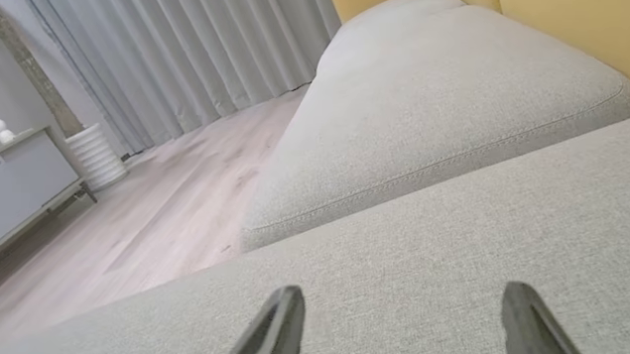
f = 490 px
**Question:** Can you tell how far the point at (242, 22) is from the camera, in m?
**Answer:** 3.745 meters

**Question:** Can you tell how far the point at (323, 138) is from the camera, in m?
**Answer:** 0.747 meters

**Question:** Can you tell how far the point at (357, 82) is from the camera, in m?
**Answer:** 0.970 meters

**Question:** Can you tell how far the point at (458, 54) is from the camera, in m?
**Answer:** 0.847 meters

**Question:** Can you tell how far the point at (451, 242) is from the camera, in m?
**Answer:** 0.309 meters

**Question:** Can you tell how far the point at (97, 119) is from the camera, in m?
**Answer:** 3.993 meters

